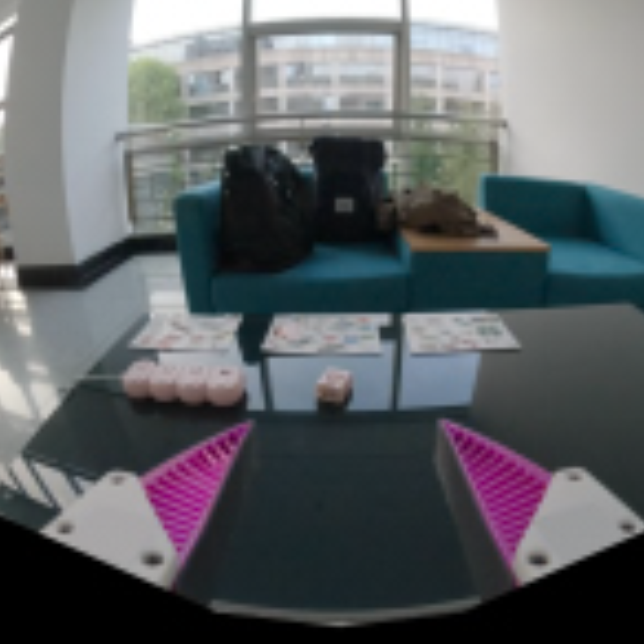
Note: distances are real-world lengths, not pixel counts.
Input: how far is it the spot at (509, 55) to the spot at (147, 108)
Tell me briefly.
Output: About 309 cm apart.
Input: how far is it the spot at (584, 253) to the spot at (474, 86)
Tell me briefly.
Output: About 211 cm apart.
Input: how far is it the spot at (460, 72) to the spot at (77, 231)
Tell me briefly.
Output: About 326 cm apart.
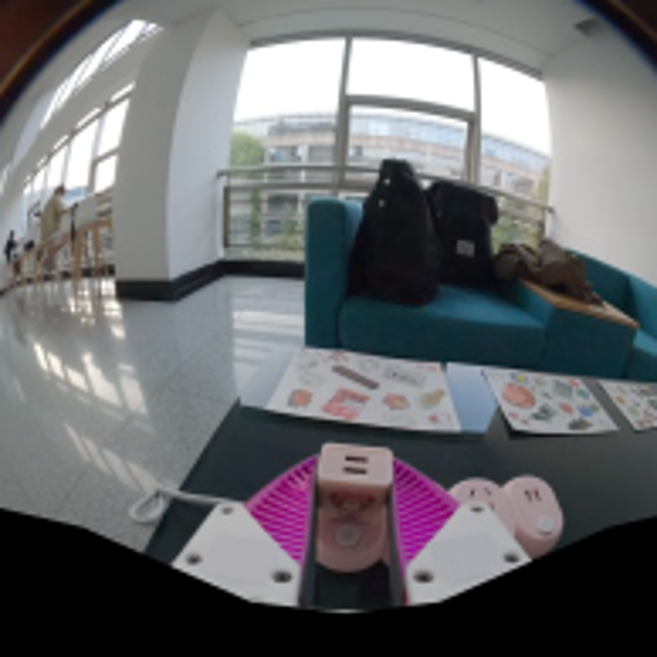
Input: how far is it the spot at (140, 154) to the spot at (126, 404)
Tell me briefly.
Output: About 208 cm apart.
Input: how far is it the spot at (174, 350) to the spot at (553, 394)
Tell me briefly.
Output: About 160 cm apart.
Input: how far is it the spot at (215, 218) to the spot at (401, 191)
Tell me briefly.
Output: About 247 cm apart.
